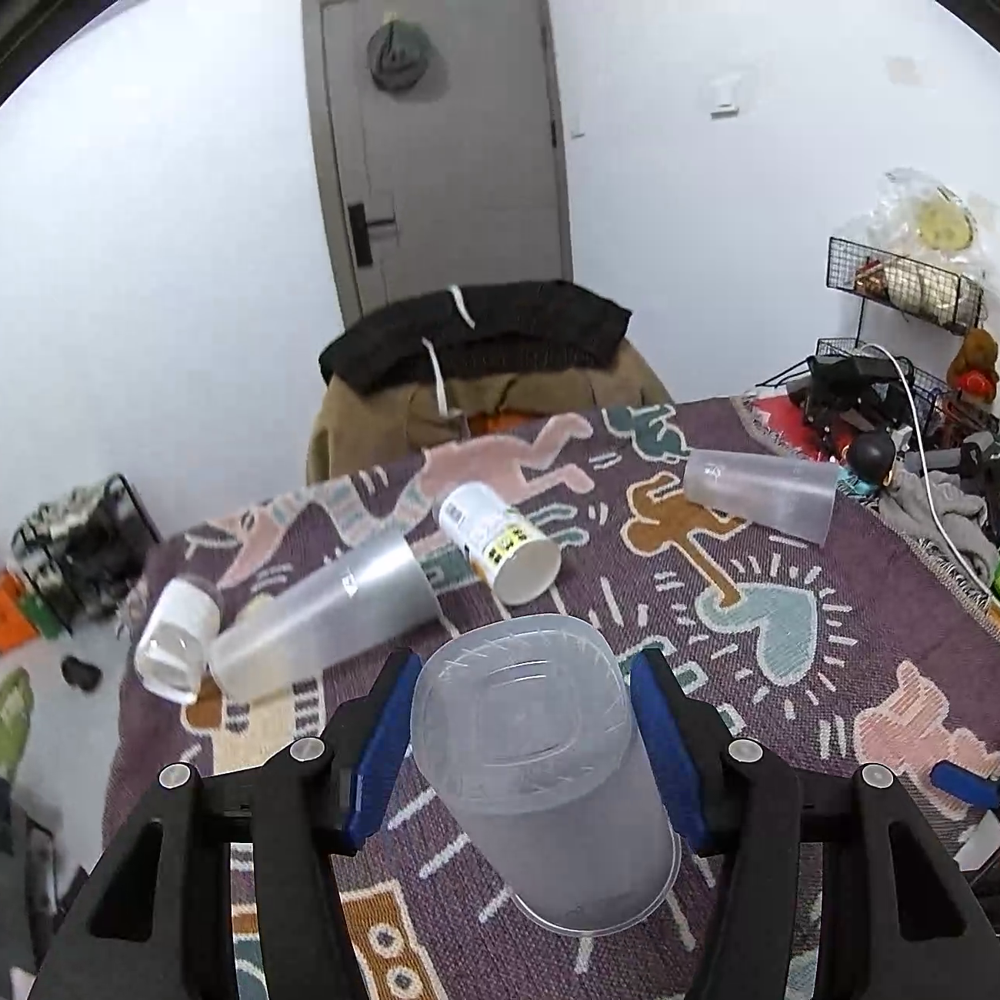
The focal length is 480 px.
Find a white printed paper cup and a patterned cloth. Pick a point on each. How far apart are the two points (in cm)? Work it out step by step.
White printed paper cup: at (500, 543), depth: about 36.3 cm
Patterned cloth: at (837, 654), depth: about 31.1 cm
Difference across the image: about 28.4 cm
Depth difference = 36.3 - 31.1 = 5.2 cm
Distance = sqrt(difference across the image^2 + depth difference^2) = sqrt(28.4^2 + 5.2^2) = 28.9 cm
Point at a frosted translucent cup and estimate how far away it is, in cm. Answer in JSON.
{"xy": [786, 495], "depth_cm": 39.1}
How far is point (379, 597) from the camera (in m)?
0.329
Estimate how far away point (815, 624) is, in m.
0.338
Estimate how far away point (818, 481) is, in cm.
36.8
